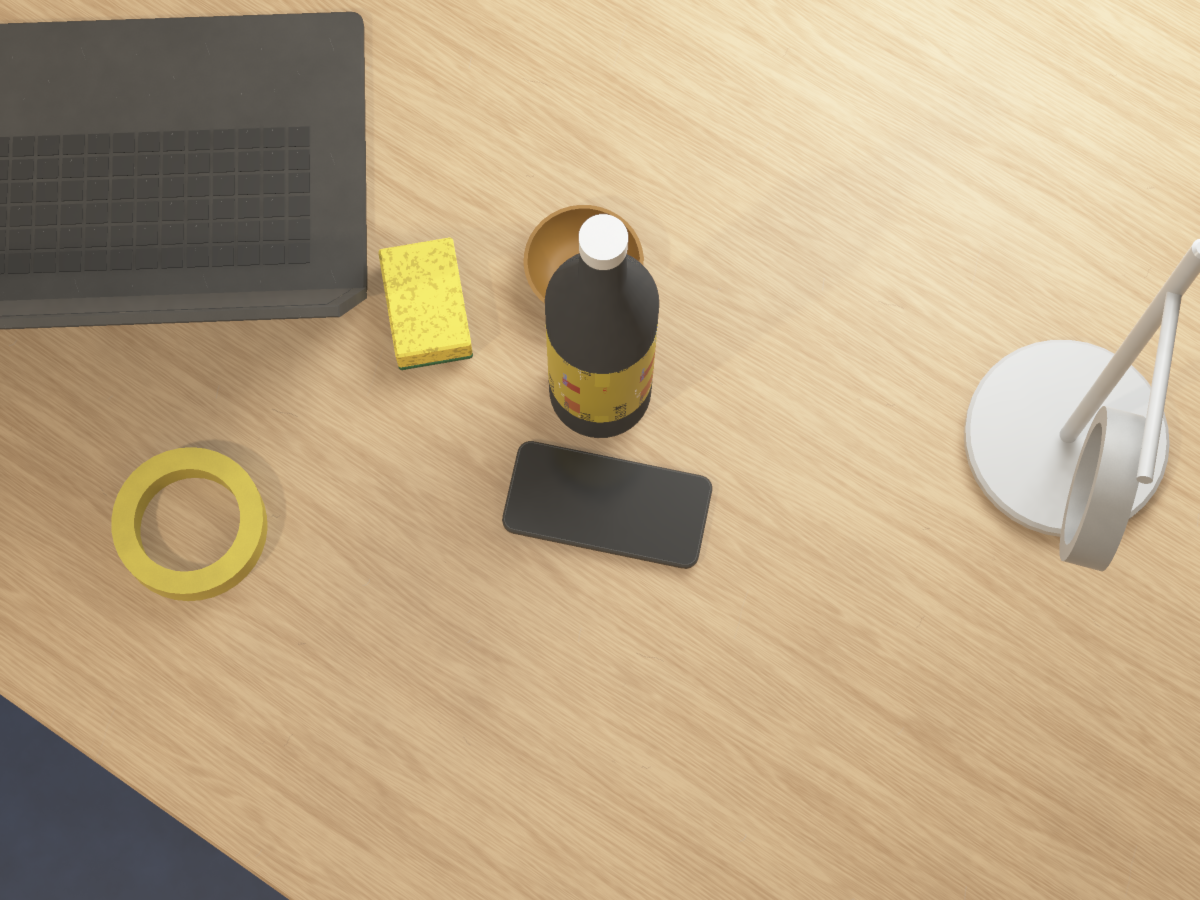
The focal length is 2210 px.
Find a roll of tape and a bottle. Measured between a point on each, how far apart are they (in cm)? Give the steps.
Roll of tape: pixel (1106, 490), depth ~ 127.8 cm
Bottle: pixel (601, 333), depth ~ 142.9 cm
Difference in the image plane ~ 30.9 cm
Depth difference = 142.9 - 127.8 = 15.1 cm
Distance = sqrt(difference in the image plane**2 + depth difference**2) = sqrt(30.9**2 + 15.1**2) = 34.4 cm
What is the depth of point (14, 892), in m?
2.28
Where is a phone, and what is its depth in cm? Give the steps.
Location: (607, 504)
Edge pixels: (510, 485), (705, 524)
Span in the image = sqrt((705 - 510)**2 + (524 - 485)**2) = 199 px
Actual span ~ 14.5 cm
Depth = focal length * actual span / span in the image = 2210 * 14.5 / 199 = 161.0 cm
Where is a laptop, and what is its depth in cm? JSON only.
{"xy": [182, 170], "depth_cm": 166.9}
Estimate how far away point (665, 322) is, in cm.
165.0
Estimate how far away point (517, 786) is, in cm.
155.2
